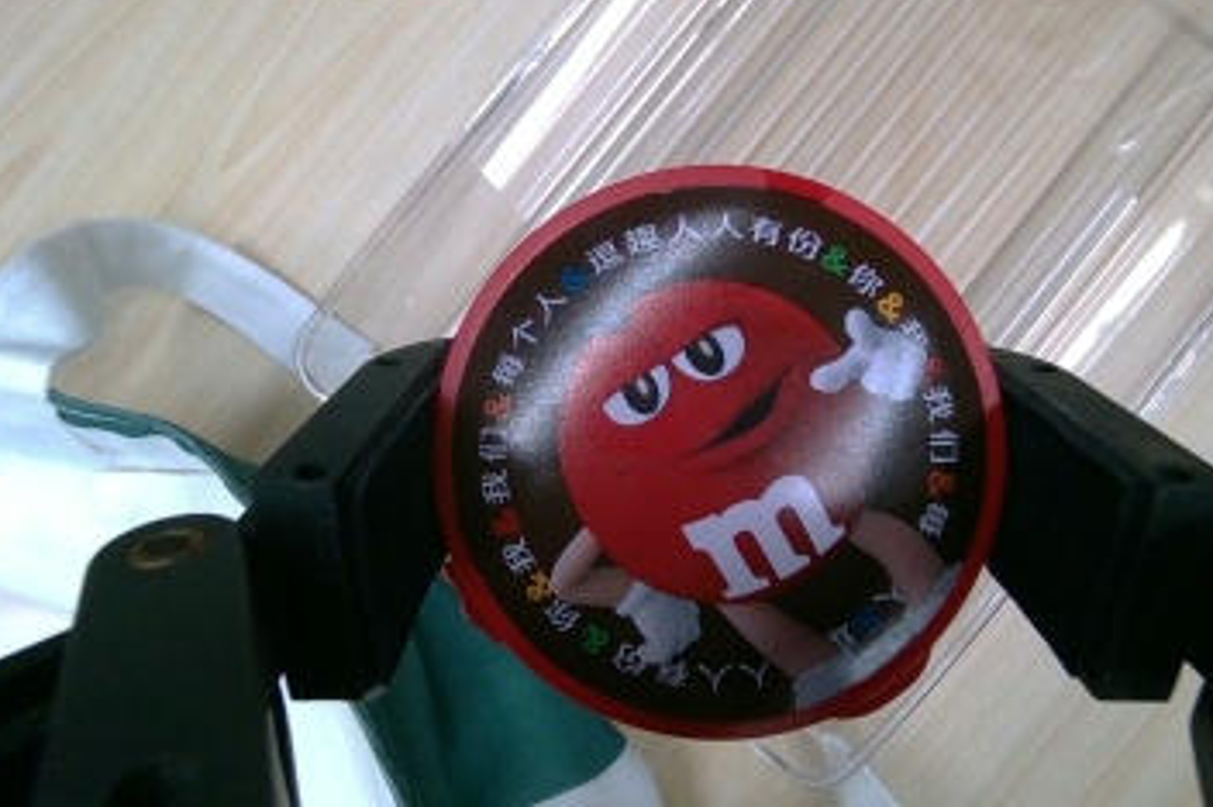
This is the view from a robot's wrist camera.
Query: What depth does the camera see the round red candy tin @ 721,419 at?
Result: Around 7.3 centimetres.
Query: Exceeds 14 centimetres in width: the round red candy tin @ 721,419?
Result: No.
